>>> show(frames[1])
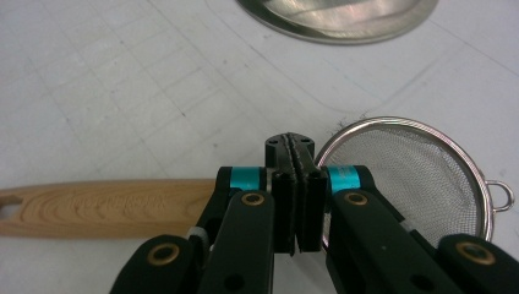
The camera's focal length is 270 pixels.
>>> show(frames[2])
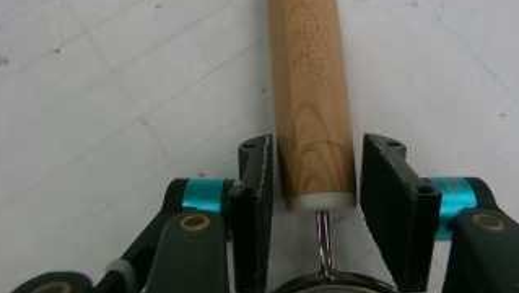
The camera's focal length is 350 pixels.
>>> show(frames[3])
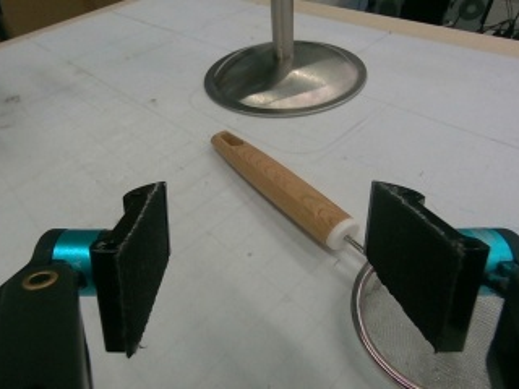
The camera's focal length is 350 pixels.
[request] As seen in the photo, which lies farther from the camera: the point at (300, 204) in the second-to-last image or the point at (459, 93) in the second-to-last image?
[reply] point at (459, 93) in the second-to-last image
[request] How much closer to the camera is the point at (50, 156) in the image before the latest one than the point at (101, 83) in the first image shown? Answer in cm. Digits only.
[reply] 2.8
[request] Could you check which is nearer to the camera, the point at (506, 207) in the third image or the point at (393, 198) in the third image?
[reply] point at (393, 198) in the third image
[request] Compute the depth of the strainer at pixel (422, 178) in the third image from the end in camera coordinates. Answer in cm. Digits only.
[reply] 9.9
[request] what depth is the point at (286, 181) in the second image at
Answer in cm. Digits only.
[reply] 9.1
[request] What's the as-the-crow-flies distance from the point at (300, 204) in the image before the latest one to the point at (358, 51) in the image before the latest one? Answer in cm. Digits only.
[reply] 6.4
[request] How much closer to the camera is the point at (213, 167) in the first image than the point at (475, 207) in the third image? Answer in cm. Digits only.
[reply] 7.9
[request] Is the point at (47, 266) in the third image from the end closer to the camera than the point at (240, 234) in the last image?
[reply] yep
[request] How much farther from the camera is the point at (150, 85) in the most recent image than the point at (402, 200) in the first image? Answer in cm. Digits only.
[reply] 23.9
